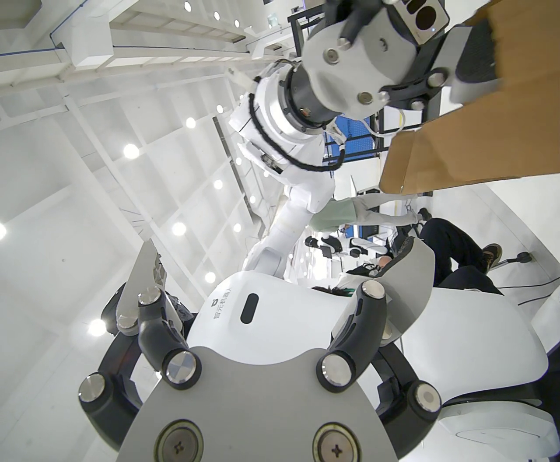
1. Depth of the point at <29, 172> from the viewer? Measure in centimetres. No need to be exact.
About 248 cm from the camera.
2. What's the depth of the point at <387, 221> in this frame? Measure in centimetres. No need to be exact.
It's about 227 cm away.
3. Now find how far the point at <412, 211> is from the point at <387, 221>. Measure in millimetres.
It comes to 297 mm.
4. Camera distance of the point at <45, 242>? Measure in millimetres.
About 2614 mm.
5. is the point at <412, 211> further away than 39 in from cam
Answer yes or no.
yes
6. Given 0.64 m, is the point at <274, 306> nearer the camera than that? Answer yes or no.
yes
